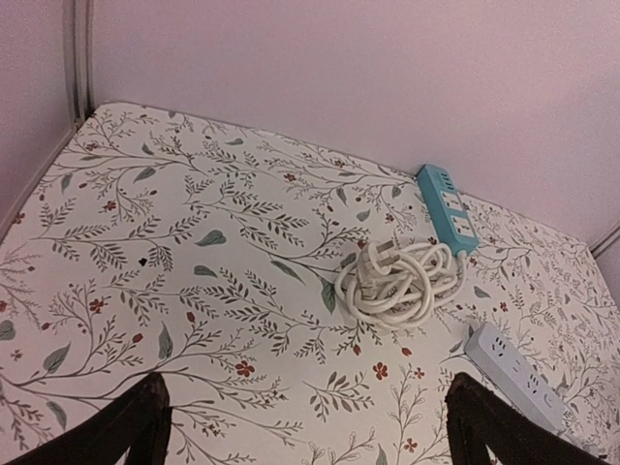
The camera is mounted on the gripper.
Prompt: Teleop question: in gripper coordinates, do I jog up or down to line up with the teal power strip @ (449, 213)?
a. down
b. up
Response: a

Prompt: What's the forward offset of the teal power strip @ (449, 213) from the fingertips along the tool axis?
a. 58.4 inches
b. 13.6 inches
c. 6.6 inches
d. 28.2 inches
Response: b

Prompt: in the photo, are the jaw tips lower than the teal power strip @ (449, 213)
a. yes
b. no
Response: a

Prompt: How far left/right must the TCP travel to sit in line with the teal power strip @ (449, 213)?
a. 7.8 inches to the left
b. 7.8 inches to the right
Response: b

